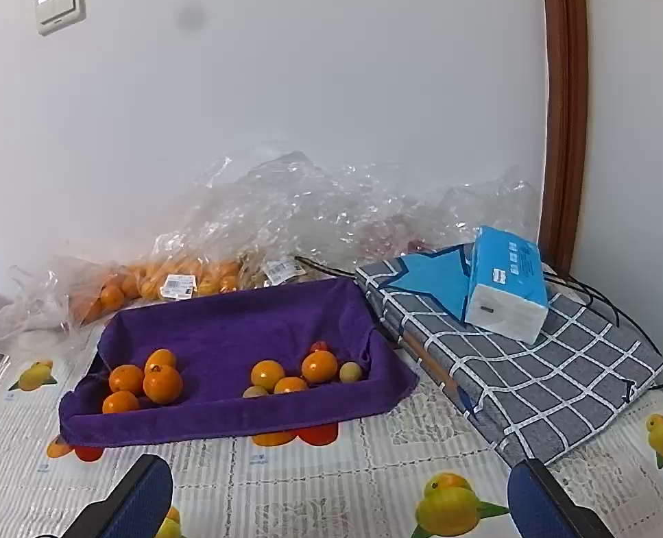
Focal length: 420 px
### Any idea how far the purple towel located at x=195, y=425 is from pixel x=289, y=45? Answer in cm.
Approx. 54.1 centimeters

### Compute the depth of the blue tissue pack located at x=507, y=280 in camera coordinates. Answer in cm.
Approx. 43.4 centimeters

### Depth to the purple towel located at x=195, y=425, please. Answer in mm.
Approx. 364 millimeters

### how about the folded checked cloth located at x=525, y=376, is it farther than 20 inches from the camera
No

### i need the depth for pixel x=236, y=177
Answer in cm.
Approx. 65.4 centimeters

